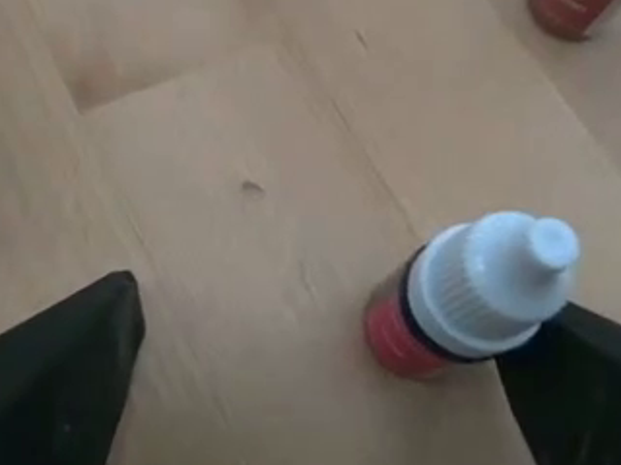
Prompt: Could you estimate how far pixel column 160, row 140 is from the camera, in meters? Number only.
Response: 0.115

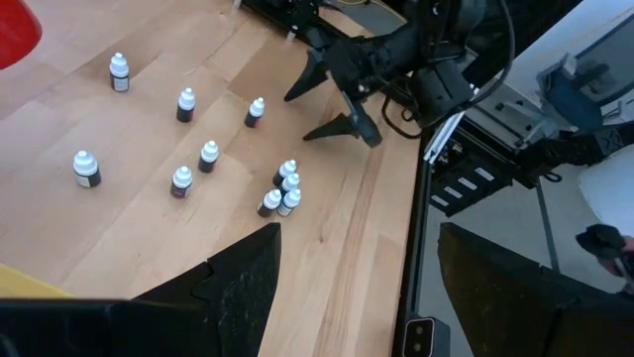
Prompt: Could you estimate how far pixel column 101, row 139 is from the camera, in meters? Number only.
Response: 0.340

